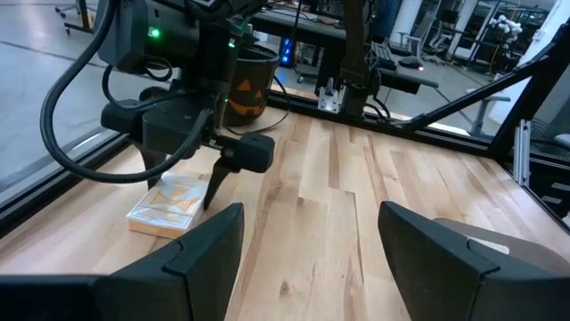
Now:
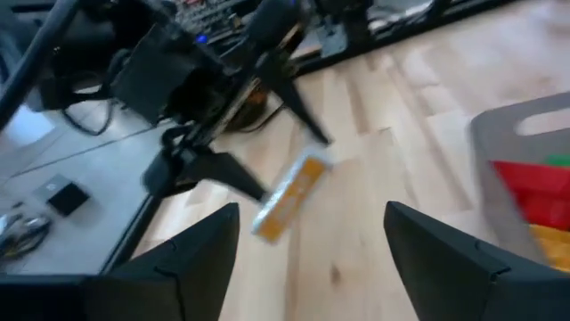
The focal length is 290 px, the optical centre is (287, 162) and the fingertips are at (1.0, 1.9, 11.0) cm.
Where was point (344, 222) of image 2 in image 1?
[301, 250]
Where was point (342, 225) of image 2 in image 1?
[299, 251]
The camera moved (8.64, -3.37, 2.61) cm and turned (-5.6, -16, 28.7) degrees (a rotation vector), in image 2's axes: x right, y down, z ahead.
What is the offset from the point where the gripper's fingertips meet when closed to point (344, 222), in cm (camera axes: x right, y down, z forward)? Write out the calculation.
Same point in image 1: (301, 250)
Lens distortion: small
Corrected for the turn = (301, 250) rotated by (5.6, 16, -28.7) degrees = (418, 187)
Disparity in x = 418 - 344 = 74 px
Pixels from centre = 418 - 287 = 131 px
Depth = (focal length × move right - pixels from centre × move ahead) / disparity = (290 × 8.64 - 131 × 2.61) / 74 = (2505.6 - 341.91) / 74 = 2163.69 / 74 = 29.2 cm
Right of the camera = (x - centre x) × depth / focal length = (344 - 287) × 29.2 / 290 = 5.7 cm
Down from the camera = (y - centre y) × depth / focal length = (222 - 162) × 29.2 / 290 = 6.0 cm
From the fingertips = (right, down, depth) - fingertips = (5.7, 6.0, 29.2) - (1.0, 1.9, 11.0) = (4.7, 4.1, 18.2) cm
Would closing now pinch that exact spot? no
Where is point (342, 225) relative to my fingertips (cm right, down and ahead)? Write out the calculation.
Same point in image 1: (299, 251)
Lens distortion: small
Corrected for the turn = (299, 251) rotated by (5.6, 16, -28.7) degrees = (416, 189)
Disparity in x = 416 - 342 = 74 px
Pixels from centre = 416 - 287 = 129 px
Depth = (focal length × move right - pixels from centre × move ahead) / disparity = (290 × 8.64 - 129 × 2.61) / 74 = (2505.6 - 336.69) / 74 = 2168.91 / 74 = 29.3 cm
Right of the camera = (x - centre x) × depth / focal length = (342 - 287) × 29.3 / 290 = 5.6 cm
Down from the camera = (y - centre y) × depth / focal length = (225 - 162) × 29.3 / 290 = 6.4 cm
From the fingertips = (right, down, depth) - fingertips = (5.6, 6.4, 29.3) - (1.0, 1.9, 11.0) = (4.6, 4.5, 18.3) cm
Would closing now pinch that exact spot? no
